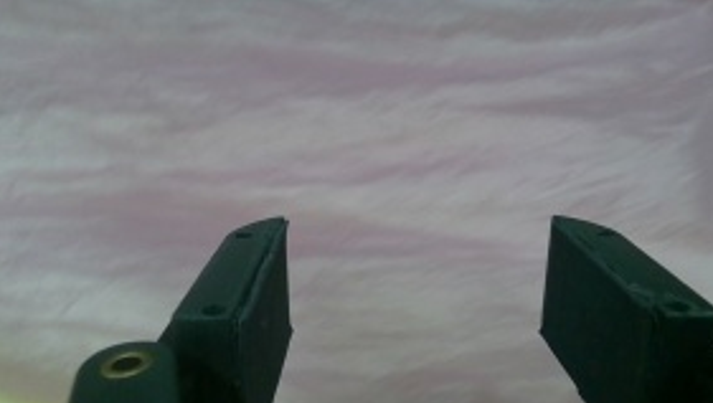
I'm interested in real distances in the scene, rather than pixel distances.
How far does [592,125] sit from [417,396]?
110mm

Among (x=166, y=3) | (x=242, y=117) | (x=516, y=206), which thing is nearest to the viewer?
(x=516, y=206)

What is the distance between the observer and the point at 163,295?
0.151 metres

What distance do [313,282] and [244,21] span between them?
12.2cm

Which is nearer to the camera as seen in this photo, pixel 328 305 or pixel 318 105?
pixel 328 305

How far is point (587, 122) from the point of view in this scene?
185 millimetres

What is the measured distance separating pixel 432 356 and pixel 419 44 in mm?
124

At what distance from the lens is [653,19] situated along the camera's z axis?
0.716 feet

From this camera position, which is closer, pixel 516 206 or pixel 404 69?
pixel 516 206

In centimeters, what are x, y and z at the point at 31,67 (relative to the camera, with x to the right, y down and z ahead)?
(-12.1, -5.0, 21.0)

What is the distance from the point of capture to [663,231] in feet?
0.517

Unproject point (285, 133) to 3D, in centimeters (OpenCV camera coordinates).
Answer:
(-2.4, -2.3, 18.6)

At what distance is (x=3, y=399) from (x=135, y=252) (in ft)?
0.157

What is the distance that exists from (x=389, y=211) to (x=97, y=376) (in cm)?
11.1

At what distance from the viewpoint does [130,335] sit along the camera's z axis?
14.3cm

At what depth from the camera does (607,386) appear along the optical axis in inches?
3.04

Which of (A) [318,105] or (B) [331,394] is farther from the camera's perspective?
(A) [318,105]

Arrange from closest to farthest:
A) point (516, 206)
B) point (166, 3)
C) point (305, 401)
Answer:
1. point (305, 401)
2. point (516, 206)
3. point (166, 3)

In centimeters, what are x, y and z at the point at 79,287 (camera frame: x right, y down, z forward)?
(-7.6, 2.4, 15.3)

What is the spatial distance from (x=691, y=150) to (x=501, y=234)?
0.074 m

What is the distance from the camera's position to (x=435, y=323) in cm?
14.3

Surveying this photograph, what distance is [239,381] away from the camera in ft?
0.228

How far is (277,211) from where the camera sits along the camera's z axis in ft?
0.547
